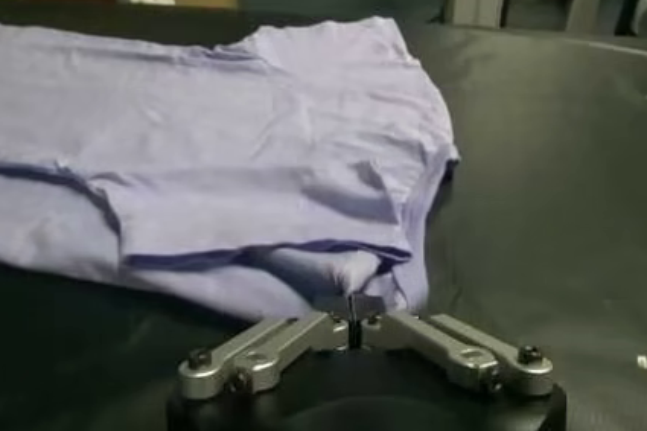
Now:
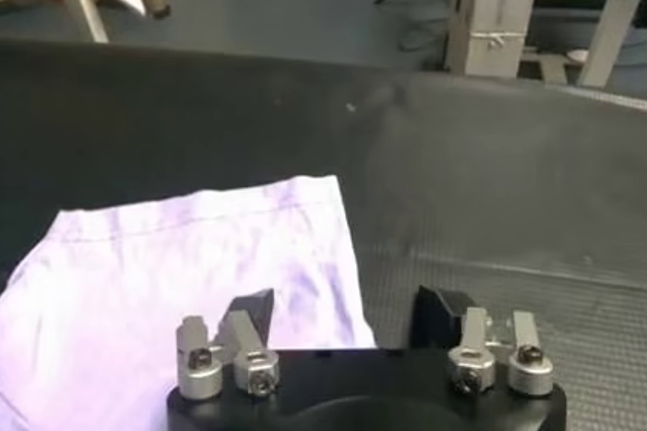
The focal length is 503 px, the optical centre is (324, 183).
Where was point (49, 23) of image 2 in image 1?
hidden
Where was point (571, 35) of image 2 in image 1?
hidden
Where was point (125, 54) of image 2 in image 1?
[208, 11]
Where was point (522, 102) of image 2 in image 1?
[453, 32]
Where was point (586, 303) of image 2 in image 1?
[472, 99]
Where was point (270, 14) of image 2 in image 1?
hidden
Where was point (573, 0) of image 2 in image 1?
hidden
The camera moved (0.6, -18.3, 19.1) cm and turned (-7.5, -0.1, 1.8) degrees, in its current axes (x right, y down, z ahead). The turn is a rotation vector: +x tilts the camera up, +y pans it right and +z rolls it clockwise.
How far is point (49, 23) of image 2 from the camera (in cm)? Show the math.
Same point in image 1: hidden, so can't triangulate
Depth ≈ 199.1 cm
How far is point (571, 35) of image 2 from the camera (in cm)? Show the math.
Same point in image 1: hidden, so can't triangulate
Depth ≈ 189.0 cm
